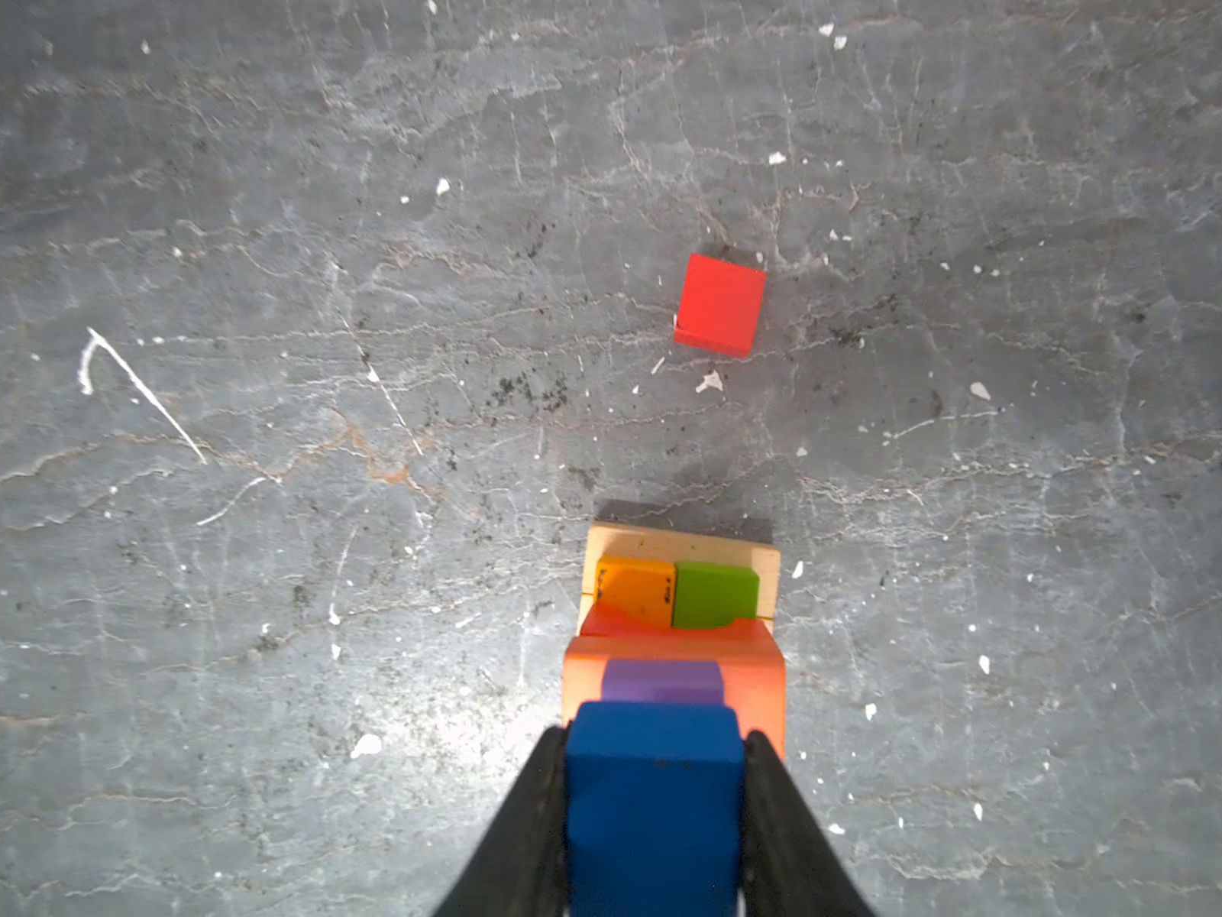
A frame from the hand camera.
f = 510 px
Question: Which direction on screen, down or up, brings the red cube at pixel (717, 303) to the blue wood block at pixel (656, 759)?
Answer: Down.

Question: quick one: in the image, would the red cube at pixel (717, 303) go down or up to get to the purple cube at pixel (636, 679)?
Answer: Down.

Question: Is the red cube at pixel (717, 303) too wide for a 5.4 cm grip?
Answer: Nope.

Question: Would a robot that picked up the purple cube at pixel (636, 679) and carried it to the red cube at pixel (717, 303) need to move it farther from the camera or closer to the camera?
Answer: Farther.

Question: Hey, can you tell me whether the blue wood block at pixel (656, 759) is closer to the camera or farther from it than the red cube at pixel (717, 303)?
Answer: Closer.

